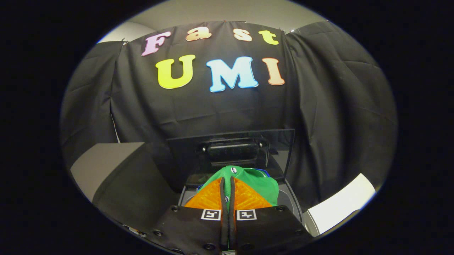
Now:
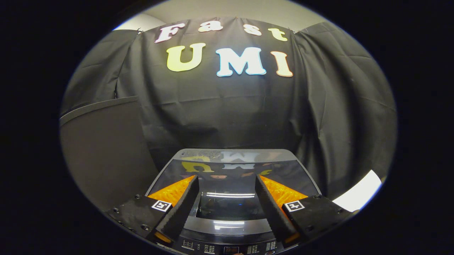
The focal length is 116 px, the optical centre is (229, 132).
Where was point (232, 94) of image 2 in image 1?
[227, 109]
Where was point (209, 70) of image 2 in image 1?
[201, 86]
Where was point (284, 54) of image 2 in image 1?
[276, 60]
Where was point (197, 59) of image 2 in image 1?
[188, 74]
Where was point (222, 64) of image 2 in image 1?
[214, 78]
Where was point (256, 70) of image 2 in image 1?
[249, 82]
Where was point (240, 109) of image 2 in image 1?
[235, 123]
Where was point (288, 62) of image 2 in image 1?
[279, 69]
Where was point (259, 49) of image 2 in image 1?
[250, 59]
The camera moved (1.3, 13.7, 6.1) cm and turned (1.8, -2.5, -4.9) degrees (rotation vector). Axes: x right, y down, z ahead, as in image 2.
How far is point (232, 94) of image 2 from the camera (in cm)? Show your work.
Same point in image 1: (227, 109)
Lens distortion: too large to triangulate
Depth by eye ≈ 74.0 cm
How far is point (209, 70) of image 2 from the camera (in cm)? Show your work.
Same point in image 1: (201, 86)
Lens distortion: too large to triangulate
Depth by eye ≈ 68.7 cm
